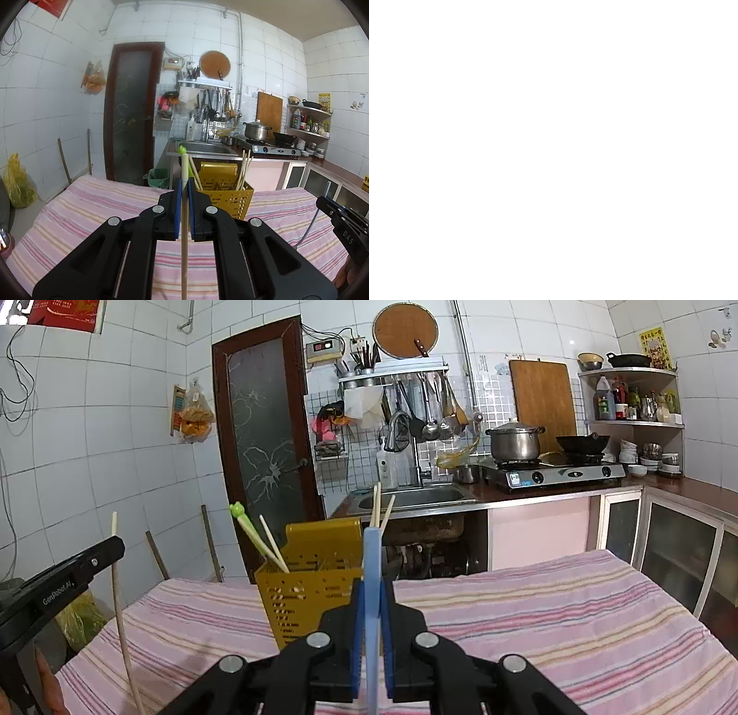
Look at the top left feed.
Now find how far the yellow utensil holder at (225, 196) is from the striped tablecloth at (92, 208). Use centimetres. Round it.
Roughly 37 cm.
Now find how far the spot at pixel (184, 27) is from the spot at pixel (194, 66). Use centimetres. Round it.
Roughly 59 cm.
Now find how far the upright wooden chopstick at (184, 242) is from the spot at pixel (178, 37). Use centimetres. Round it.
Roughly 185 cm.
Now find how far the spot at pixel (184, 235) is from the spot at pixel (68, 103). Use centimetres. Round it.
Roughly 160 cm.
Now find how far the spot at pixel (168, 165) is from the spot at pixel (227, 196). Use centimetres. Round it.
Roughly 139 cm.
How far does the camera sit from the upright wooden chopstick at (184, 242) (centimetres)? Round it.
Roughly 10 cm.
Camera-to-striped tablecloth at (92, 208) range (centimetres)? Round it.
Roughly 33 cm.
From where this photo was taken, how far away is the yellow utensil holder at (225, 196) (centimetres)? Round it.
Roughly 30 cm.
